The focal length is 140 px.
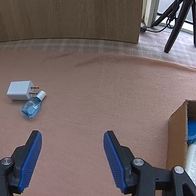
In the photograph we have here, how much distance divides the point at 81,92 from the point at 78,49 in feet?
0.417

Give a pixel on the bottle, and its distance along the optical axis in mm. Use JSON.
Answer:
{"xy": [32, 106], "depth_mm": 237}

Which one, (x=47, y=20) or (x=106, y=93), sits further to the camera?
(x=47, y=20)

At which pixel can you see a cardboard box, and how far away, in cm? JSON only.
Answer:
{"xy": [178, 119], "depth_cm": 19.7}

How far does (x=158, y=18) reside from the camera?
0.380 metres

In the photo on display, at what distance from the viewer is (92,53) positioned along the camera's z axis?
0.316 metres

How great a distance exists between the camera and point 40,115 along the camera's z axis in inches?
9.58

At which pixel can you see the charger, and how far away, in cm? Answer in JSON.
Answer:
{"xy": [20, 90], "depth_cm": 24.2}

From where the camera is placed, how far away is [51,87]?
27.3 cm

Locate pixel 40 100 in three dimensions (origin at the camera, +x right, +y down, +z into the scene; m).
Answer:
(-0.105, 0.005, 0.248)

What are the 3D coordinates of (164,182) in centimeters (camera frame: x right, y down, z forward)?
(4.2, 4.9, 6.8)

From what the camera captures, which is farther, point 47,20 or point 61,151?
point 47,20

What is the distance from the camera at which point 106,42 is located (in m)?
0.345

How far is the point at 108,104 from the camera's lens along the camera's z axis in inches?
10.07

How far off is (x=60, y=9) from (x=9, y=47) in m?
0.196

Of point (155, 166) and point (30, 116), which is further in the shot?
point (30, 116)

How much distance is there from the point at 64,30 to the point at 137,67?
0.674 ft

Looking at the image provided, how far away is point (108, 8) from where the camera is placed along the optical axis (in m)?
0.285

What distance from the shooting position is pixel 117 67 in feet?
0.977

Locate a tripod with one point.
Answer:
(185, 12)

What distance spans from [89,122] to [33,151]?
0.150 meters
